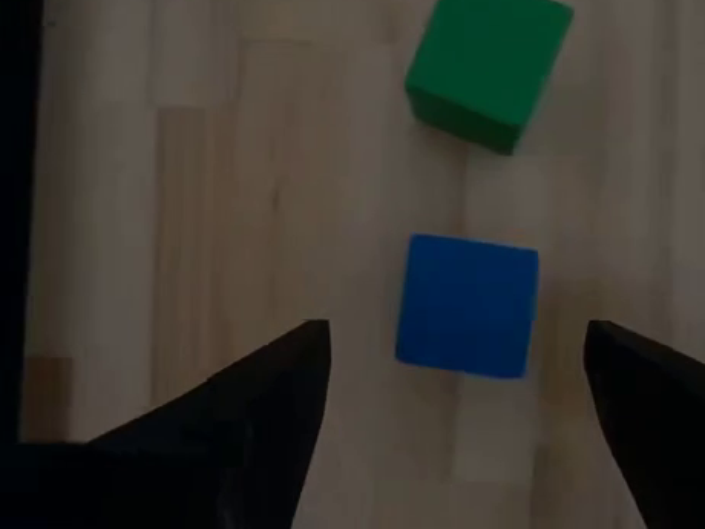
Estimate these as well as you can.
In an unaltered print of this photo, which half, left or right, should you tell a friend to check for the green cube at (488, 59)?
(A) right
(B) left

(A)

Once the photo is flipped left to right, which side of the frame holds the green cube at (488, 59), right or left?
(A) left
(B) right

(A)

